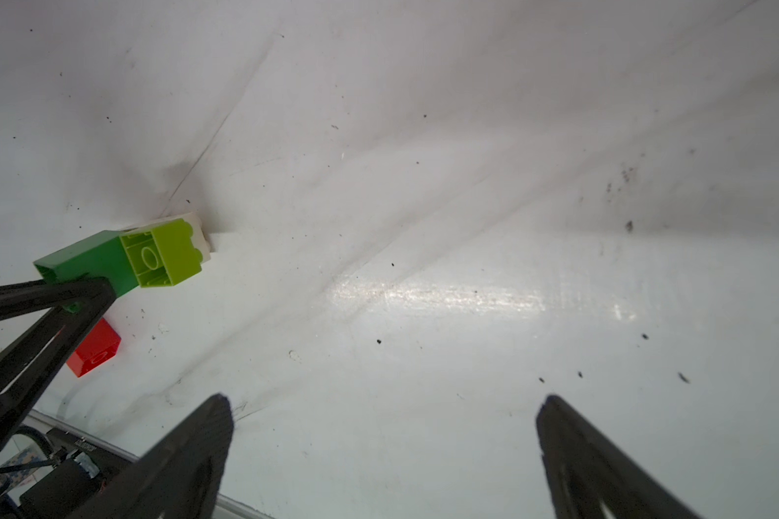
> With 0.04 m more along my pointing direction, would I still be short of the lime green brick at 165,259? True or false?
true
> Is the gripper to the left of the lime green brick at 165,259 in the image? True or false?
false
